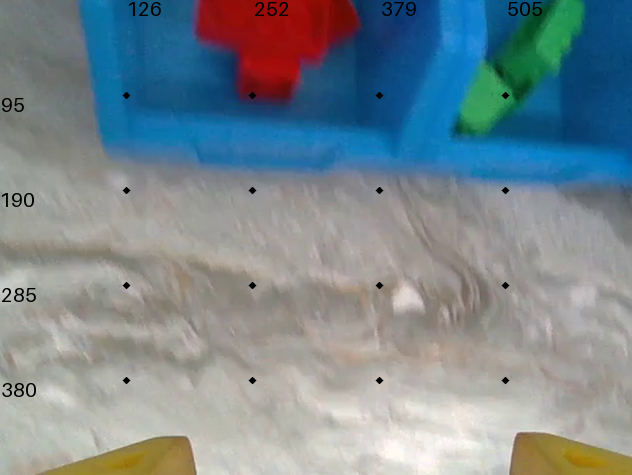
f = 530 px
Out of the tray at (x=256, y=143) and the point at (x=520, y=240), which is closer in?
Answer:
tray at (x=256, y=143)
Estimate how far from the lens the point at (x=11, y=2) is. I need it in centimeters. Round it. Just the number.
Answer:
30
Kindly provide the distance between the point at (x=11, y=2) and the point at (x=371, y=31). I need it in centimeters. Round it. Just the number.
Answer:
20
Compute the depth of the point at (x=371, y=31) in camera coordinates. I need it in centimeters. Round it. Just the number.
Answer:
31
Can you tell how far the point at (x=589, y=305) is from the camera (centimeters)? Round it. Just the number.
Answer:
36
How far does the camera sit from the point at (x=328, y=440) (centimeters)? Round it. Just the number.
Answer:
30
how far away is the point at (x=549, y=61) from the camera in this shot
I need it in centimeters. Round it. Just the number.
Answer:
31
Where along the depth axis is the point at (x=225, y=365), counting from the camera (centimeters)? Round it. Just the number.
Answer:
29
